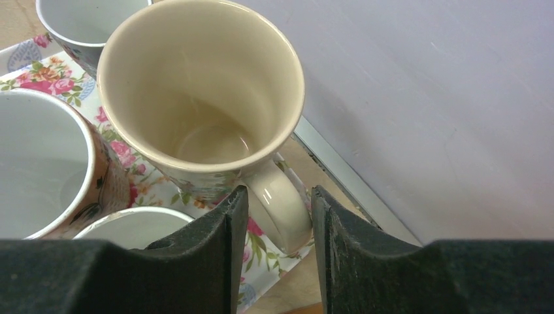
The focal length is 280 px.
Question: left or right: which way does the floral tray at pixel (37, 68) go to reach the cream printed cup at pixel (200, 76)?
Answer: right

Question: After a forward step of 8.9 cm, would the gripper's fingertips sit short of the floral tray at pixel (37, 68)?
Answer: Yes.

